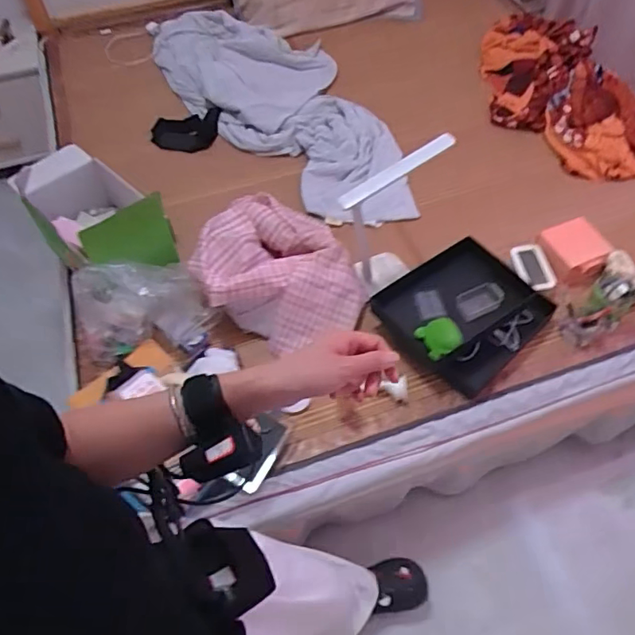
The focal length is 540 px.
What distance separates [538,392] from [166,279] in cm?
86.5

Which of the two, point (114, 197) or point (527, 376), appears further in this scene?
point (114, 197)

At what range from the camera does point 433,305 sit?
121.8cm

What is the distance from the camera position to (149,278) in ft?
4.093

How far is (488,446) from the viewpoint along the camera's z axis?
4.108 ft

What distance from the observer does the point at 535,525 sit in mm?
1588

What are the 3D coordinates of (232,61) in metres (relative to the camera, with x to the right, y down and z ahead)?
(-0.285, -0.861, 1.819)

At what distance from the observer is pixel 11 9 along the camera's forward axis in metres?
2.155

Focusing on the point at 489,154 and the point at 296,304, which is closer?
the point at 296,304

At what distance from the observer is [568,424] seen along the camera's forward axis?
126.6 centimetres

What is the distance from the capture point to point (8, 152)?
7.553 ft

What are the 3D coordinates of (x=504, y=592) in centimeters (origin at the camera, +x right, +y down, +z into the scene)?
(47.5, 69.6, 136.9)

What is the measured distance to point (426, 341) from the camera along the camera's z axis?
3.779 ft

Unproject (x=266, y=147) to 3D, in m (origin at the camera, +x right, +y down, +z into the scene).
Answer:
(-0.154, -0.519, 1.651)

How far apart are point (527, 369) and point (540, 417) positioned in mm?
109

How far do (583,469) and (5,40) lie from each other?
8.752ft

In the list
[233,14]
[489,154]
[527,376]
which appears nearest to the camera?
[527,376]

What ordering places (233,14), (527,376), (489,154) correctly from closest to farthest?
1. (527,376)
2. (489,154)
3. (233,14)

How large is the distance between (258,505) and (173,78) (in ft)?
5.125

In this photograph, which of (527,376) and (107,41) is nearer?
(527,376)

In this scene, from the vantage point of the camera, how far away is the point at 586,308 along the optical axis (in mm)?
1189

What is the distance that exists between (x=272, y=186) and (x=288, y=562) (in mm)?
1069

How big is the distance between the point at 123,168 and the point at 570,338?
4.623 feet
